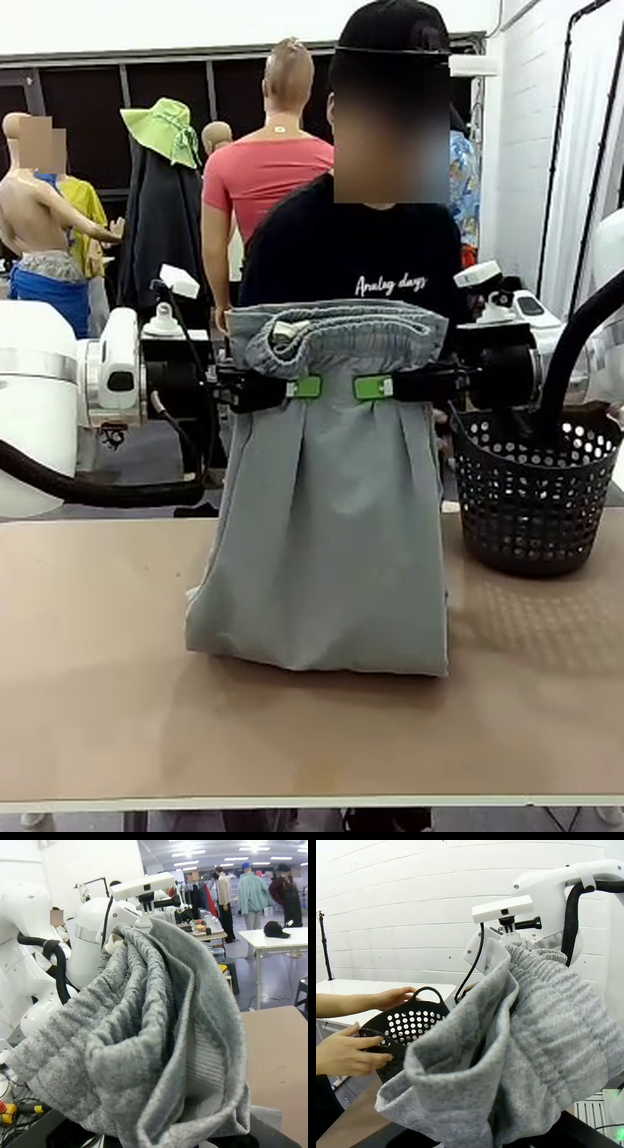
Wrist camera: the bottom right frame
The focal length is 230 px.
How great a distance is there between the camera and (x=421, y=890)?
173.6 cm

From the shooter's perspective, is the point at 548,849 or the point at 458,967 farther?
the point at 458,967

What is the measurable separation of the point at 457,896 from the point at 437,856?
1.251ft

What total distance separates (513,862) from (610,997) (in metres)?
1.279

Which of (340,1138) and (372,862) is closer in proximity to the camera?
(340,1138)

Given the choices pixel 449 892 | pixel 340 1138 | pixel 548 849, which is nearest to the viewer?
pixel 340 1138

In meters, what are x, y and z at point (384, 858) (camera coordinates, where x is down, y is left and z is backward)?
(-1.200, 0.725, -1.692)

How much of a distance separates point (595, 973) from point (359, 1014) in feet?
5.322

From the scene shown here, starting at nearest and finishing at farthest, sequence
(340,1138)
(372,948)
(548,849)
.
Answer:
(340,1138) → (548,849) → (372,948)

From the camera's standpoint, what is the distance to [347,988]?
1.402 meters

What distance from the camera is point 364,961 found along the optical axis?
2.064 meters

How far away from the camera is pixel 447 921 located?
1772 millimetres

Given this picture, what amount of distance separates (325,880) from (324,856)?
0.898ft

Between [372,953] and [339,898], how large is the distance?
0.700m

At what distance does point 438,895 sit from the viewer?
172.0cm

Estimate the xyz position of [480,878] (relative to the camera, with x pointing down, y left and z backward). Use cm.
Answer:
(-87.2, -8.9, -161.2)

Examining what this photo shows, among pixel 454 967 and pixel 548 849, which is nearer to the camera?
pixel 548 849

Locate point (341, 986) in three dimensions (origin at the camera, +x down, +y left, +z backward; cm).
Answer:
(-5.9, 90.3, -145.8)

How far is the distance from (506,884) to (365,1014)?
1325 mm

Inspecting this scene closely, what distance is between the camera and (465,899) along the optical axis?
1.689 m

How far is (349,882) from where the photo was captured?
72.19 inches

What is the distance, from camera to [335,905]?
6.388ft

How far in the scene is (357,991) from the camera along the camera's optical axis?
1.349 metres
